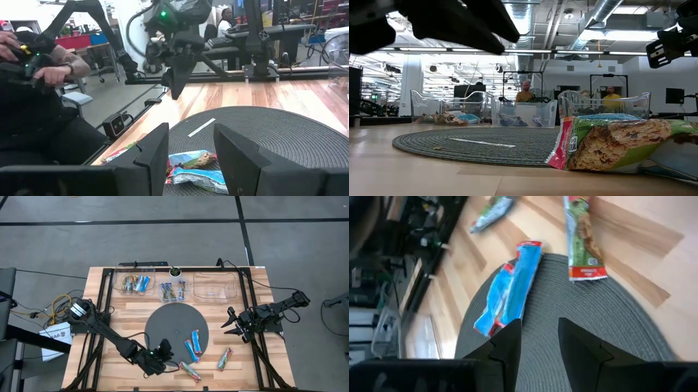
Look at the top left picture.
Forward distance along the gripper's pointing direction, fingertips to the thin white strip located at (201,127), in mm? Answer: 293 millimeters.
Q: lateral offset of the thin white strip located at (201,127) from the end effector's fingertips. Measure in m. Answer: 0.054 meters to the right.
